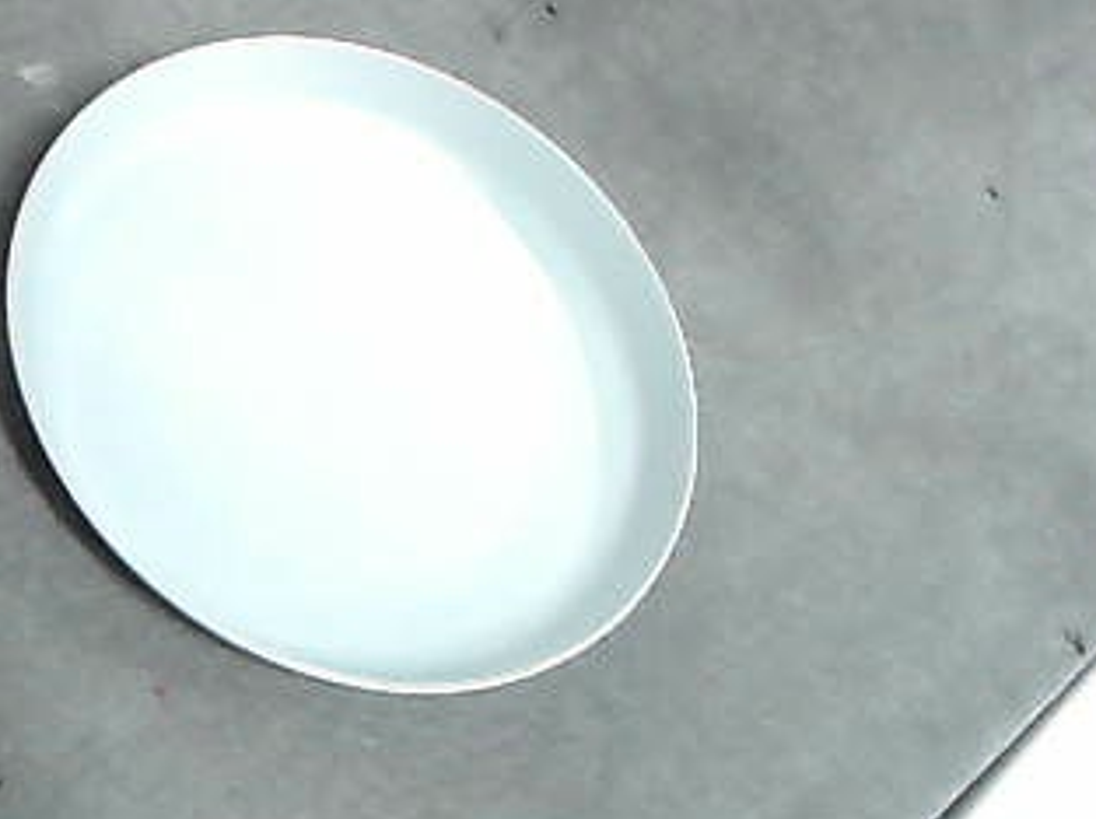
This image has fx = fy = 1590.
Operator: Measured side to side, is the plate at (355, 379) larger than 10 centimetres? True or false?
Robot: True
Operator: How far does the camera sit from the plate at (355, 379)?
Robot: 41.7 centimetres
